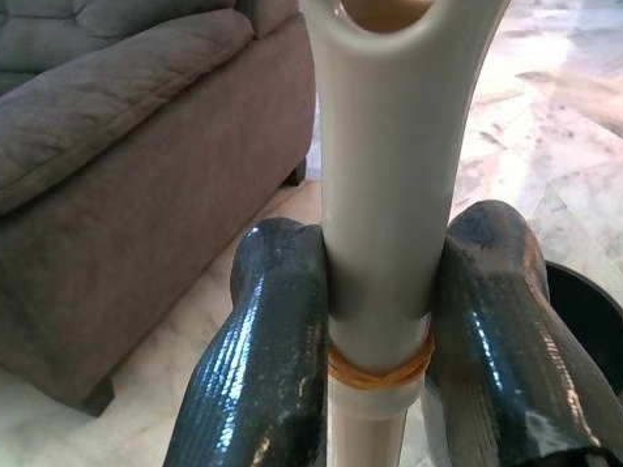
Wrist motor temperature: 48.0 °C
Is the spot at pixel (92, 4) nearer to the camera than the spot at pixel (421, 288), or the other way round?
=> Going with the spot at pixel (421, 288).
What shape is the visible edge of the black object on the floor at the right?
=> Its visible edge is curved, like part of a circle.
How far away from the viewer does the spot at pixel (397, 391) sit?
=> Its depth is about 10.8 centimetres.
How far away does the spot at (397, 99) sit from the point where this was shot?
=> It's 6.5 centimetres away.
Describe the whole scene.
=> Two shiny dark gripper fingers are on either side of a cream-coloured handle with an orange band around it. Behind it are a grey-brown sofa on the left and a pale marble-like floor. Part of a black object with a curved edge shows at the right.
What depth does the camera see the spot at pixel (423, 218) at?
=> The depth is 7.8 centimetres.
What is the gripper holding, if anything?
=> A pale handle with an orange band
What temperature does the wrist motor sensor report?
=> The wrist motor sensor reports 48.0 °C.
